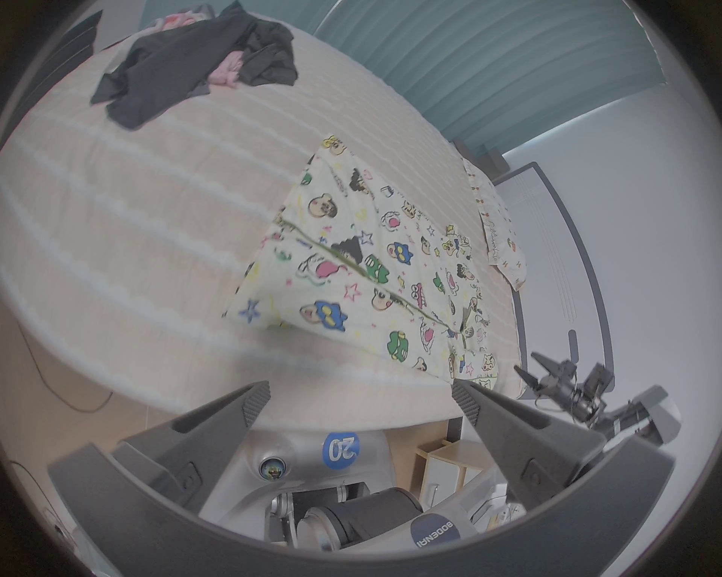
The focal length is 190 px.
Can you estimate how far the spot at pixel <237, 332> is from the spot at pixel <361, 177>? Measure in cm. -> Approximately 31.6 cm.
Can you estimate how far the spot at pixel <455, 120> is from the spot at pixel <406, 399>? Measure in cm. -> Approximately 184.9 cm.
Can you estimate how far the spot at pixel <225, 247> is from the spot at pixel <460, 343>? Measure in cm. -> Approximately 45.0 cm.
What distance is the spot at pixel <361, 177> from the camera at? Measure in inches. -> Approximately 12.8 in.
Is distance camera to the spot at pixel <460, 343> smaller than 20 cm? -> No.
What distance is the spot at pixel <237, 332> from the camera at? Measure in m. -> Approximately 0.168 m.
